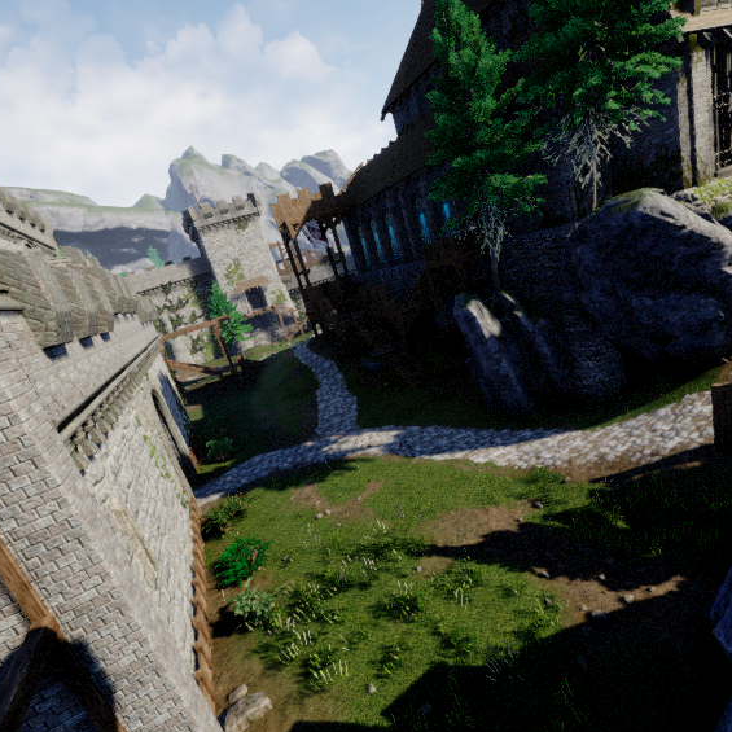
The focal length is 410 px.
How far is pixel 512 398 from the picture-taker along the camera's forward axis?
20759 millimetres

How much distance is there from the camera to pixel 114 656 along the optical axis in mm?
7059

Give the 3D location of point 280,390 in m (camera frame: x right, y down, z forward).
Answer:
(-7.43, 2.25, 35.92)

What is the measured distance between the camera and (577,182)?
64.8 ft

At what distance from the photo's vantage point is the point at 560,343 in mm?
20388

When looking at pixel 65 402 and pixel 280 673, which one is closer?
pixel 65 402

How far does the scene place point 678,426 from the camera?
46.8ft

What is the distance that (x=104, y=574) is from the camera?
6.86 m

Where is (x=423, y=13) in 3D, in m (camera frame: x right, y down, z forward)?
(4.12, -25.37, 31.21)

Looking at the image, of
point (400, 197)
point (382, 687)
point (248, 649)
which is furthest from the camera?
point (400, 197)

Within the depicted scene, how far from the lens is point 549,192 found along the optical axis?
2052 centimetres

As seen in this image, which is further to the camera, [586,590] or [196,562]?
[196,562]

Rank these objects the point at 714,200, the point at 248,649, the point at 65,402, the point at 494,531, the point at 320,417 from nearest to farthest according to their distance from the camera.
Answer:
the point at 65,402
the point at 248,649
the point at 494,531
the point at 714,200
the point at 320,417

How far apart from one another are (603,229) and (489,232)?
5.50m

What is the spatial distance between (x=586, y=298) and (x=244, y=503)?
18.4 metres

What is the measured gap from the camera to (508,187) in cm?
1770

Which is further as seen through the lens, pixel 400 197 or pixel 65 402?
pixel 400 197

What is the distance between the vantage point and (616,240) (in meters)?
15.7

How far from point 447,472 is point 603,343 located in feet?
31.0

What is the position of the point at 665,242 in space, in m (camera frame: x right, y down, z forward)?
(10.63, -4.32, 15.05)

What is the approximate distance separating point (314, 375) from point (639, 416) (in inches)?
934

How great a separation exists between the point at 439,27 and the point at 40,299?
1949 cm

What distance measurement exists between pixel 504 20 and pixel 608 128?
1191 centimetres
